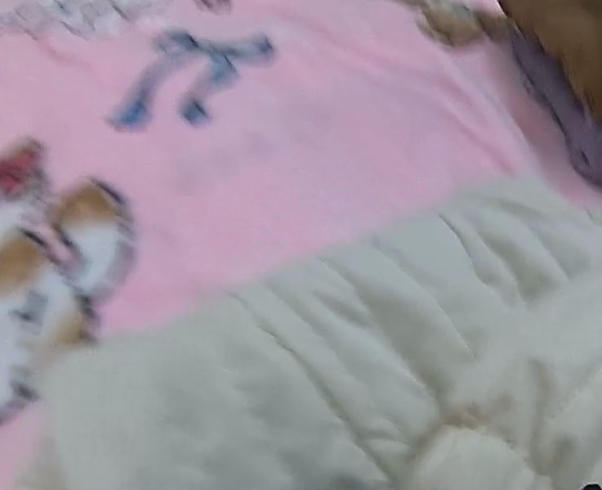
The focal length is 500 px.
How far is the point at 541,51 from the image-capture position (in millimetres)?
468

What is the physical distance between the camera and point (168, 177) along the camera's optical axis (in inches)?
13.41

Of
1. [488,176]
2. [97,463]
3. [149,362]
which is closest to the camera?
[97,463]

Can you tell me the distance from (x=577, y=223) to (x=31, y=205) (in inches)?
13.69

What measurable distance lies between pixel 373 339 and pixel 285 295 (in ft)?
0.121

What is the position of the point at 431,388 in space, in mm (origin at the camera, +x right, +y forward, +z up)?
(46, 168, -50)

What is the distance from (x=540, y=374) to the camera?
5.43 inches

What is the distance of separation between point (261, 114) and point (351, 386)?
279mm

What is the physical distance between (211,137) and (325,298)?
0.225 meters

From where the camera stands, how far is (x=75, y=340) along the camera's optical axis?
254mm

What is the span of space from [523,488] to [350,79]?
0.394 metres

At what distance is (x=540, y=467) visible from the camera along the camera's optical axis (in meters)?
0.119

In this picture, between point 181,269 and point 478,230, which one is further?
point 181,269

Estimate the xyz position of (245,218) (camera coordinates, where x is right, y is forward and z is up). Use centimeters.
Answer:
(-3.5, 31.5, 1.8)

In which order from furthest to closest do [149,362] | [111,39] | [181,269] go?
1. [111,39]
2. [181,269]
3. [149,362]

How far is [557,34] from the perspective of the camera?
14.62 inches

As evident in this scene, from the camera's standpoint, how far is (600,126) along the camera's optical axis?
0.346 meters

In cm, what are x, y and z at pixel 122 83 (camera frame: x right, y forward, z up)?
(-17.4, 43.9, 15.8)

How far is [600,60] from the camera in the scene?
326mm

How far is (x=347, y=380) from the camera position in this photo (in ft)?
0.544

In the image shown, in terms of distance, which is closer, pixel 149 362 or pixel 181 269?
pixel 149 362

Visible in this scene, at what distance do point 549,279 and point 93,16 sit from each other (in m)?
0.659

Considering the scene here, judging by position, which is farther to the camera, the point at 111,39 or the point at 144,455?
the point at 111,39
